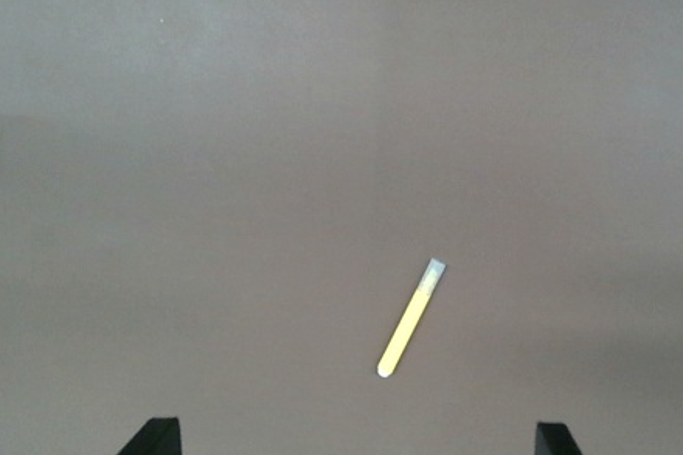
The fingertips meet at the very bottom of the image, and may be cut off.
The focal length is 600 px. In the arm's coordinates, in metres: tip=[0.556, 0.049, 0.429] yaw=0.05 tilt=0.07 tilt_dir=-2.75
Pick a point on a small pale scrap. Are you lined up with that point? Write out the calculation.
Small pale scrap: at (419, 300)
Where the gripper would land: (420, 215)
Offset right in the picture ≈ -0.001 m
Offset up in the picture ≈ -0.086 m
Picture right, in the arm's axes = (cos(yaw), sin(yaw)) = (cos(0.05), sin(0.05)) = (0.999, 0.050)
Picture up, in the arm's axes = (-sin(yaw), cos(yaw)) = (-0.050, 0.999)
Move = offset right × picture right + offset up × picture up = -0.001 × (0.999, 0.050) + (-0.086) × (-0.050, 0.999) = (0.003, -0.086) m
Target = tip + move = (0.556, 0.049) + (0.003, -0.086) = (0.559, -0.037) m
Distance to move = √(0.003² + (-0.086)²) = 0.086 m
Lined up (within 0.02 m)? 0.086 ≥ 0.02, so no
